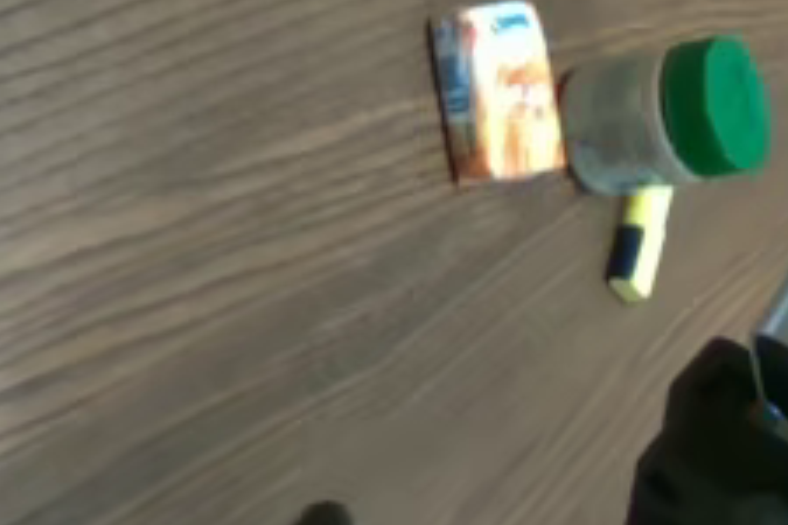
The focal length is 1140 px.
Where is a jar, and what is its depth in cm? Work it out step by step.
Pixel: (670, 124)
Edges: (651, 49), (678, 183)
Size in the image = √((678 − 651)² + (183 − 49)²) = 137 px
Real size ≈ 6.3 cm
Depth = focal length × real size ÷ size in the image = 1140 × 6.3 ÷ 137 = 52.4 cm
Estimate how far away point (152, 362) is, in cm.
35.4
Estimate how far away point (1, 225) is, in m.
0.320
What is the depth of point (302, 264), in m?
0.410
